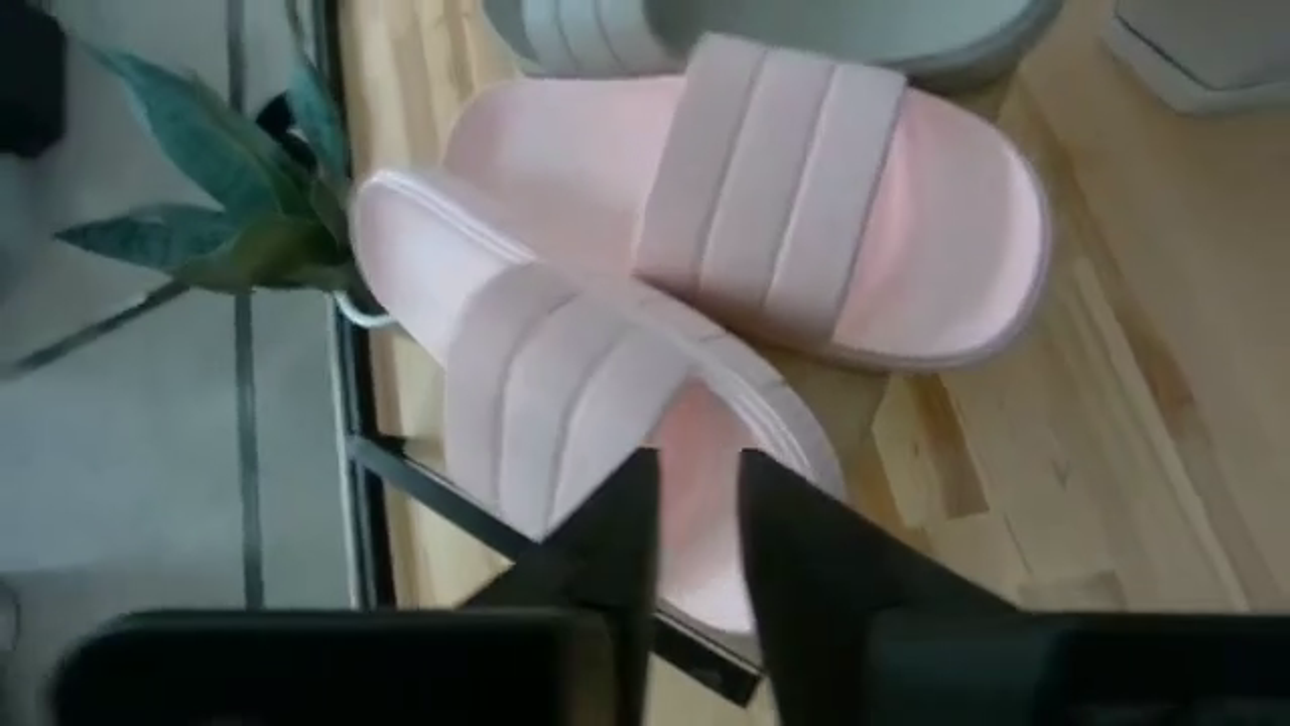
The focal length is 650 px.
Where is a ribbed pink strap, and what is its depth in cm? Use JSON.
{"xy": [762, 190], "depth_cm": 20.3}
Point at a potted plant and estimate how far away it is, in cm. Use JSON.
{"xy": [267, 243], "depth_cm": 33.7}
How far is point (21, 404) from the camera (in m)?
2.441
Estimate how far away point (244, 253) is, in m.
0.324
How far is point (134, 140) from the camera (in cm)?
246.0
